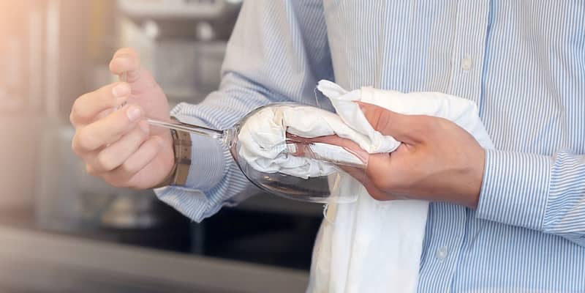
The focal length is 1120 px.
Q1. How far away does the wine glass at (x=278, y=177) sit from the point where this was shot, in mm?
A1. 938 millimetres.

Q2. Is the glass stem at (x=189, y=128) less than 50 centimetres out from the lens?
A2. No.

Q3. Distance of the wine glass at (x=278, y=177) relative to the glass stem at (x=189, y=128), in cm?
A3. 8.6 centimetres.

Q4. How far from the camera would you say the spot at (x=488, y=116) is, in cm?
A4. 98.6 centimetres.

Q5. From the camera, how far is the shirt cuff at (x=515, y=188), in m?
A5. 0.918 metres.

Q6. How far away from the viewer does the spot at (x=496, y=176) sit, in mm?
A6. 907 millimetres.

